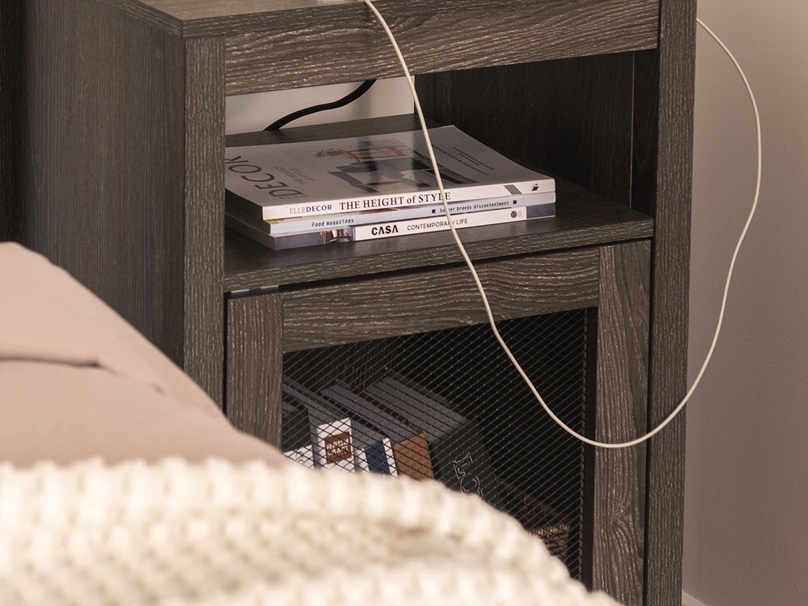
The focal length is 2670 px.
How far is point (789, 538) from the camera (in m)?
2.596
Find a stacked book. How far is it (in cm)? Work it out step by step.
Location: (376, 188)
Endpoints: (229, 191), (553, 183)
Span in the image = √((553 - 229)² + (191 - 183)²) = 324 px
Real span ≈ 27.5 cm
Depth = focal length × real span / span in the image = 2670 × 27.5 / 324 = 226.6 cm
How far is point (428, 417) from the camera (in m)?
2.314
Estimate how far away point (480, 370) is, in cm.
229.7
